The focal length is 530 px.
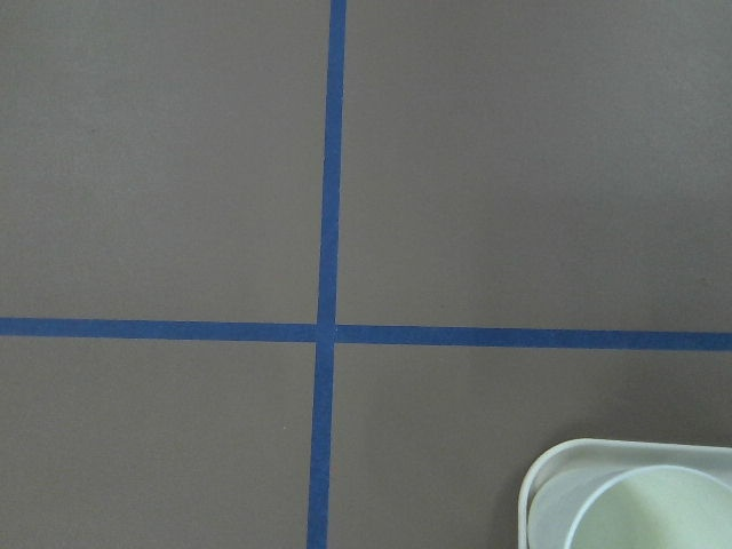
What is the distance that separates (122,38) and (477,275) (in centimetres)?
26.2

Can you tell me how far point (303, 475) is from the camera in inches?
10.53

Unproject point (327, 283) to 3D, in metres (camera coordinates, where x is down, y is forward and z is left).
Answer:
(0.003, 0.291, 0.021)

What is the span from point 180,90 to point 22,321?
15.9cm

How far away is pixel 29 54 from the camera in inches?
12.95

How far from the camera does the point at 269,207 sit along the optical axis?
302mm

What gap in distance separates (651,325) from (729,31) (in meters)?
0.195

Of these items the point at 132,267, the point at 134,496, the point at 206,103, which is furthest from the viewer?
the point at 206,103

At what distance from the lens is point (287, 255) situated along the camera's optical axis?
0.295 m

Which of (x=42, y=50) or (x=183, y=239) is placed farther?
(x=42, y=50)

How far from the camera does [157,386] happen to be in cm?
27.9

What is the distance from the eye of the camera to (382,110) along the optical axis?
31.5 centimetres

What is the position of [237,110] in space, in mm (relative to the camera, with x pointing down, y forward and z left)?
(-100, 317, 77)

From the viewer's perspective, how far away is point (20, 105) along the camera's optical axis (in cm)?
32.0

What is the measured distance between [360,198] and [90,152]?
16.1cm

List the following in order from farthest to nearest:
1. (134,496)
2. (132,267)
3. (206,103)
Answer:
(206,103) → (132,267) → (134,496)

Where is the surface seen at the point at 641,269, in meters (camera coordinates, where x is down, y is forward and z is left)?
(-0.005, 0.290, -0.149)

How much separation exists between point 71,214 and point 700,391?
1.164 feet

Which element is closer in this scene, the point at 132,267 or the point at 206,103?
the point at 132,267

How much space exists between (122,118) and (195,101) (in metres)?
0.044

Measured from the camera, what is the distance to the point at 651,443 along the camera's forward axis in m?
0.260

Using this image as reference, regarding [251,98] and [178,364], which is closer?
[178,364]

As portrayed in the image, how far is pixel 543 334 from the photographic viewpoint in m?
0.282
